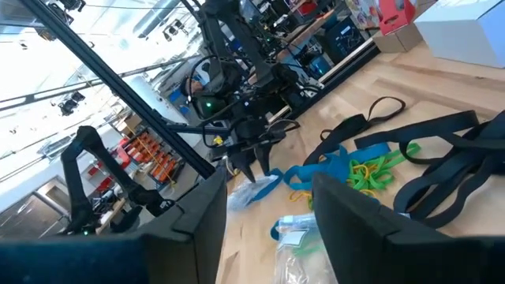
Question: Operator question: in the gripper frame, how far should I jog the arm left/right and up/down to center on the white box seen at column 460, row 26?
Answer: 26.9cm right, 7.9cm up

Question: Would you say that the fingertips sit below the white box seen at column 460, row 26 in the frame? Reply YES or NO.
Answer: YES

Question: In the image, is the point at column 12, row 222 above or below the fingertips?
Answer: below

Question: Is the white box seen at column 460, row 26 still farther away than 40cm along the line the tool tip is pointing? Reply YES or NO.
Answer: NO

